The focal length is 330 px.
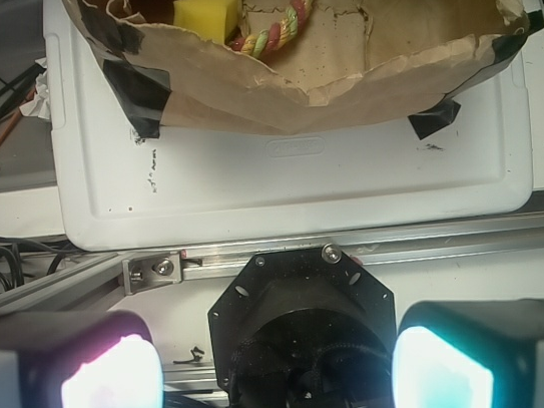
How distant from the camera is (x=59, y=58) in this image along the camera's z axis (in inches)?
11.26

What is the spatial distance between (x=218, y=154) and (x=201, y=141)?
0.063 ft

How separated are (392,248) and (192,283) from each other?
184 millimetres

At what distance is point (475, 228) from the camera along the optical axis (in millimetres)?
293

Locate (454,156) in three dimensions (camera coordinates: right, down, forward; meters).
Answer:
(0.159, -0.041, 0.287)

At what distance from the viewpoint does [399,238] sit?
0.964 feet

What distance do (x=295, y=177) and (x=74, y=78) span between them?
0.217 metres

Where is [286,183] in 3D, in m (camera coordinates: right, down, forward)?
(0.012, -0.018, 0.291)

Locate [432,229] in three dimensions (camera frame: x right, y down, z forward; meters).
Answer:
(0.142, 0.022, 0.293)

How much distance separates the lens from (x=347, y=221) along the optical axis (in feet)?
0.945

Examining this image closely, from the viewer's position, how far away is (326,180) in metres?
0.290

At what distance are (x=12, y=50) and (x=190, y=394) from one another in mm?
384

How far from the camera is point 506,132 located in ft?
0.934

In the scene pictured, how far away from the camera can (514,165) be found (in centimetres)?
28.4

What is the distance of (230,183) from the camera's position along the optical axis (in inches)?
11.47

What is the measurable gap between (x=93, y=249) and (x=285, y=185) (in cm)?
18.4

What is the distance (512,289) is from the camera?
0.955 ft

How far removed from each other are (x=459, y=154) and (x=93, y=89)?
13.11 inches
